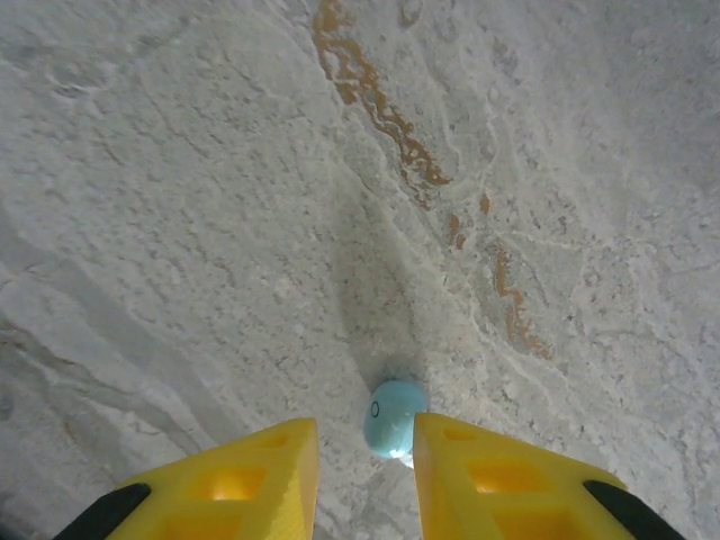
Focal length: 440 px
[request] Estimate the camera's range to the spot at [406, 330]. (in centimeters)
[reply] 12.0
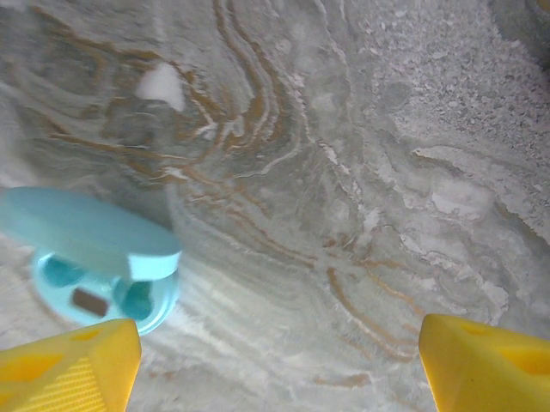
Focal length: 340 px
[request] Estimate the camera's range to the spot at [179, 155]. (in centimeters)
[reply] 14.4
